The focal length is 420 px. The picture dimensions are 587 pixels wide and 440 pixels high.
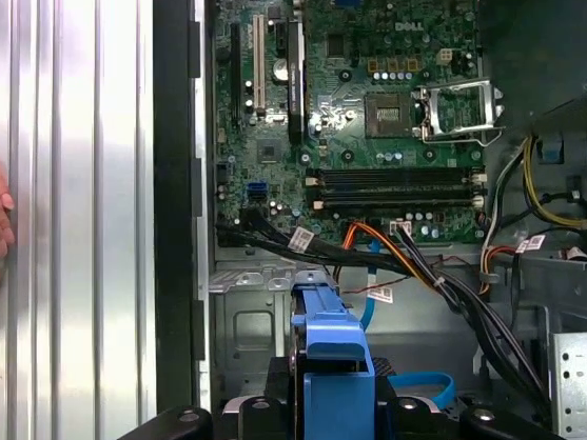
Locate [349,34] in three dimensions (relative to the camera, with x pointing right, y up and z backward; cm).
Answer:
(5.2, 17.3, -38.5)

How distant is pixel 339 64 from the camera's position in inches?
15.13

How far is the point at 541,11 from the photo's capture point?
29.9 cm

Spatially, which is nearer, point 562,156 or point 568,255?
point 568,255

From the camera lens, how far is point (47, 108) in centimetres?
40.0

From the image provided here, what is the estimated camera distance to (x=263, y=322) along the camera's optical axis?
387 millimetres

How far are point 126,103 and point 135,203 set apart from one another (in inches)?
3.81

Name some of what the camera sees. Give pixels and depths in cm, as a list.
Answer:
- blue bracket (334,364): 12.5 cm
- metal bay floor (242,327): 38.7 cm

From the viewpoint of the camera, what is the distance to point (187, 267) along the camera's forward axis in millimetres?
220

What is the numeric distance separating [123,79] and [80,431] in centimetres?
33.3

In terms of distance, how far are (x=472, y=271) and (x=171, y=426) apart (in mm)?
342

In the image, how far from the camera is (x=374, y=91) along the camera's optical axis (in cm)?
38.3

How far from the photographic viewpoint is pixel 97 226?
39.5 centimetres

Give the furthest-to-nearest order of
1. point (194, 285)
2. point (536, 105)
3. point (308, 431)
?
1. point (536, 105)
2. point (194, 285)
3. point (308, 431)

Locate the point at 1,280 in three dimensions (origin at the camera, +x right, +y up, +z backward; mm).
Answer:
(-272, -57, -390)

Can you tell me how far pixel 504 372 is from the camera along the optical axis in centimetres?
26.8

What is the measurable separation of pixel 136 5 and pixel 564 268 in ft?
1.413

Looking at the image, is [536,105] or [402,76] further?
[402,76]
